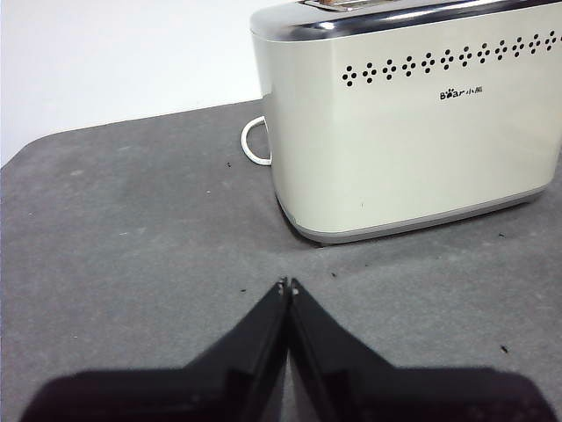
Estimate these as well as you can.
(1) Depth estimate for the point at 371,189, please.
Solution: approximately 0.307m
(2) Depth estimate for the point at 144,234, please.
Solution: approximately 0.403m
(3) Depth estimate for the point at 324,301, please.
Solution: approximately 0.296m
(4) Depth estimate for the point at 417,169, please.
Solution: approximately 0.304m
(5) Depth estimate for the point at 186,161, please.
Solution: approximately 0.550m
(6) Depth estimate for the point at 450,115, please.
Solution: approximately 0.286m
